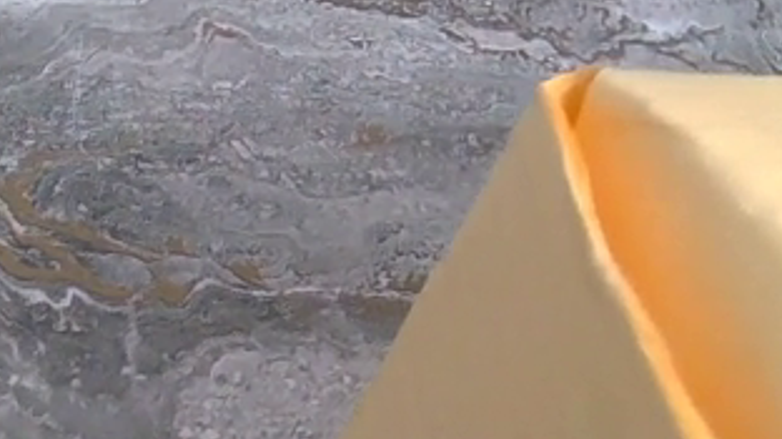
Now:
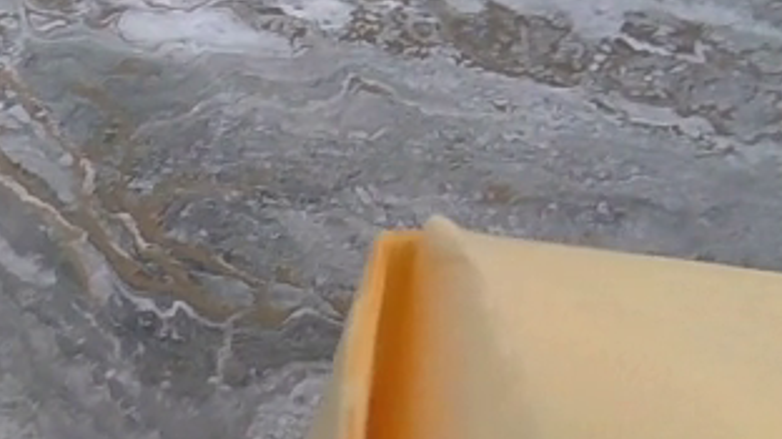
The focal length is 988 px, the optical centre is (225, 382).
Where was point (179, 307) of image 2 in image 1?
[73, 294]
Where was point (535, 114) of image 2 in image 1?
[390, 48]
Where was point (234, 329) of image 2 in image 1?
[137, 312]
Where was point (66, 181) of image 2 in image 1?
out of view
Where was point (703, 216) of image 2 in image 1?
hidden
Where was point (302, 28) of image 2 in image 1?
out of view
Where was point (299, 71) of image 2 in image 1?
[148, 19]
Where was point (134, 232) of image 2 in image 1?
[6, 215]
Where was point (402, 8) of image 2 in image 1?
out of view
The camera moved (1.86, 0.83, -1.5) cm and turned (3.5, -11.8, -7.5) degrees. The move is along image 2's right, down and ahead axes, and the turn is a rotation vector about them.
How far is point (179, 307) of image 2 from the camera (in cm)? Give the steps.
Match in image 1: (73, 294)
Lens distortion: small
Without the rotation = (73, 294) rotated by (-3.5, 11.8, 7.5) degrees = (286, 350)
Parallax in x = 286 - 179 = 107 px
Pixels from centre = 286 - 225 = 61 px
Depth = (focal length · move right - pixels from centre · move ahead) / parallax = (988 · 1.86 - 61 · (-1.5)) / 107 = (1837.68 - (-91.5)) / 107 = 1929.18 / 107 = 18.0 cm
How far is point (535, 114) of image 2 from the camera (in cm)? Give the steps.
Match in image 1: (390, 48)
Lens distortion: small
Without the rotation = (390, 48) rotated by (-3.5, 11.8, 7.5) degrees = (645, 134)
Parallax in x = 645 - 535 = 110 px
Pixels from centre = 645 - 225 = 420 px
Depth = (focal length · move right - pixels from centre · move ahead) / parallax = (988 · 1.86 - 420 · (-1.5)) / 110 = (1837.68 - (-630)) / 110 = 2467.68 / 110 = 22.4 cm
